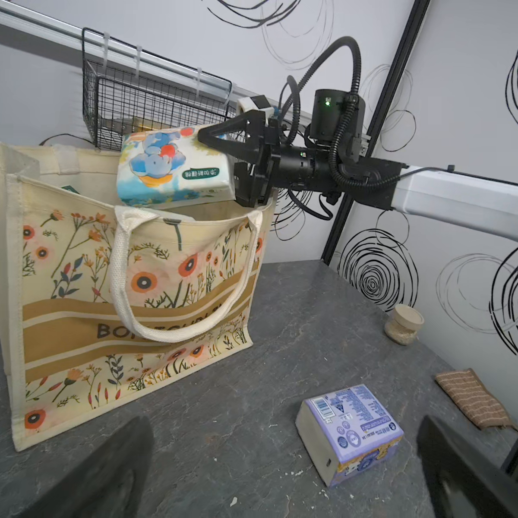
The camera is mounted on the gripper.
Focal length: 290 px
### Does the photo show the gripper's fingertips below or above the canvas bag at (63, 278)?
Below.

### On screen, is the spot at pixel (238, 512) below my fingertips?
Yes.

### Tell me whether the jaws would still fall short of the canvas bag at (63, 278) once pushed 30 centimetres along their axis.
No.

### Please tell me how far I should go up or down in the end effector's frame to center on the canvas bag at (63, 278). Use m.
down: 0.060

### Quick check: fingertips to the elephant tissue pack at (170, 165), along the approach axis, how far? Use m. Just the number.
0.311

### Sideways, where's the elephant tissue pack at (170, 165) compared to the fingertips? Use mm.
left: 144

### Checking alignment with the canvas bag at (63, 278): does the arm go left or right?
left

